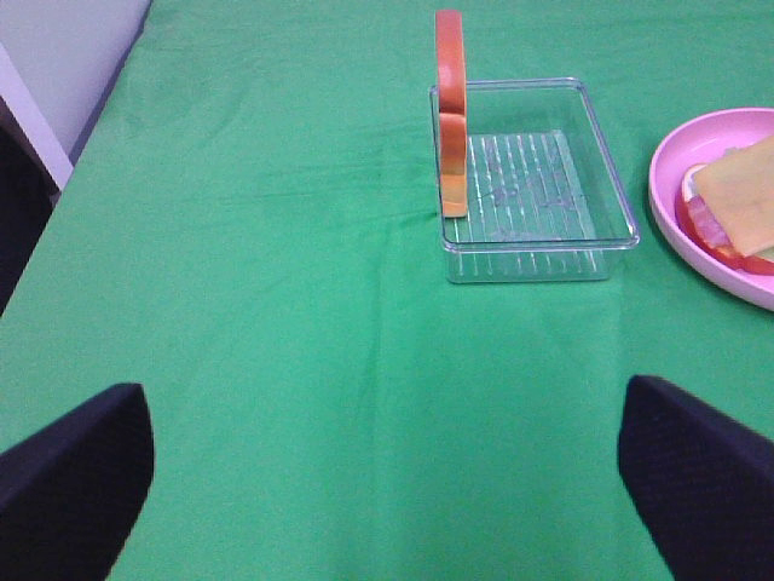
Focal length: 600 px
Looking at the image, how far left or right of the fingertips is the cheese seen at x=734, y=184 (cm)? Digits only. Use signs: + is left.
-26.9
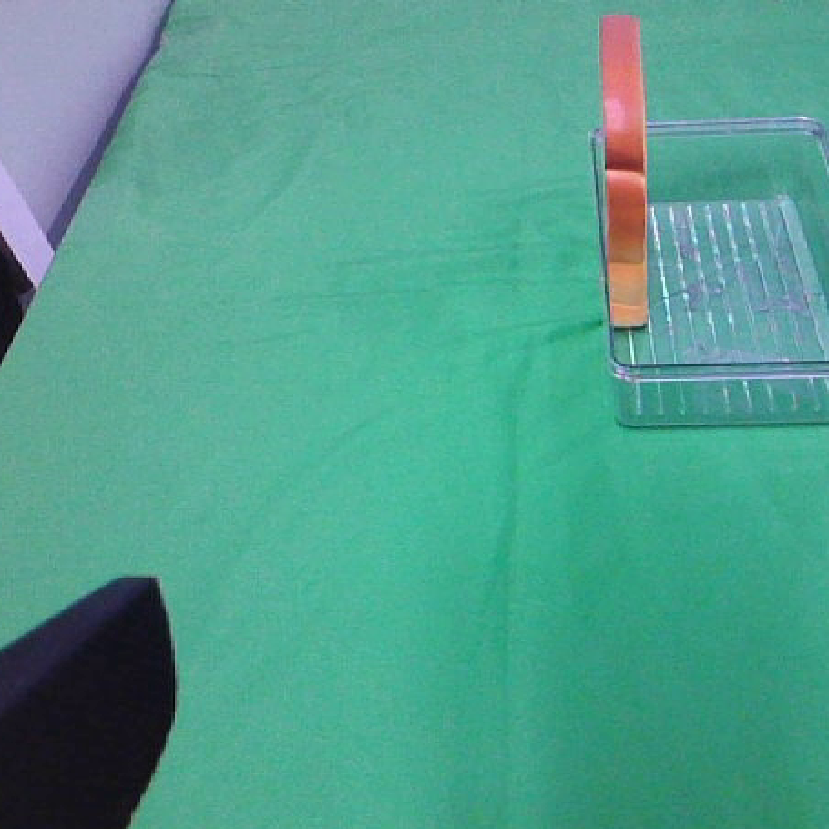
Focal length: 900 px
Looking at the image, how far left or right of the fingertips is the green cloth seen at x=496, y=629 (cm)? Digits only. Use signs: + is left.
0.8
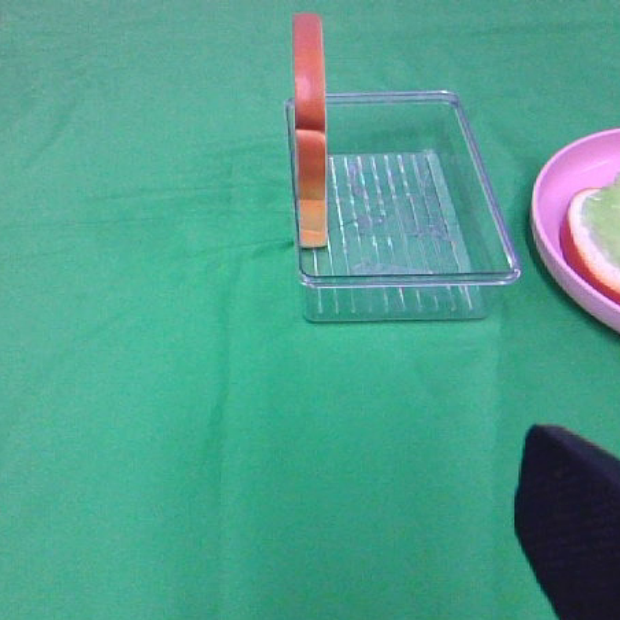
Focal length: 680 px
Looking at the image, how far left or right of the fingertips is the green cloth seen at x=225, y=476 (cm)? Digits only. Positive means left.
1.0
